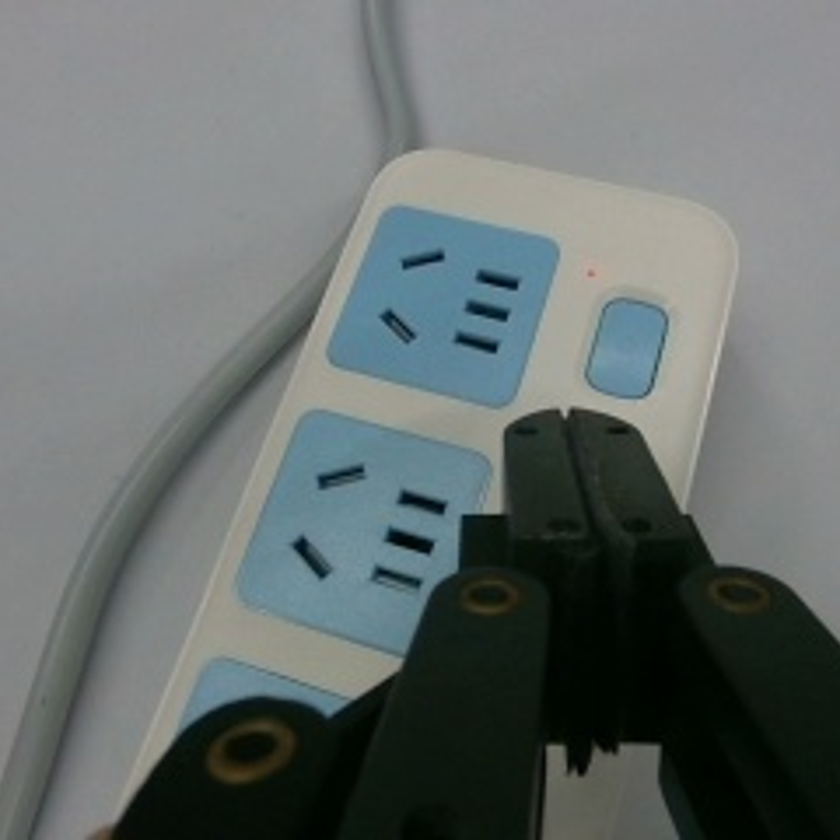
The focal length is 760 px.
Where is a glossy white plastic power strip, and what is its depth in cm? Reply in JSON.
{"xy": [533, 376], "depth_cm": 12.9}
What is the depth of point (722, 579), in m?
0.073
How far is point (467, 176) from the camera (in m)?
0.144
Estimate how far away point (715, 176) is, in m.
0.175
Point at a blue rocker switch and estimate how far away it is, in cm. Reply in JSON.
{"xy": [624, 348], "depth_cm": 13.0}
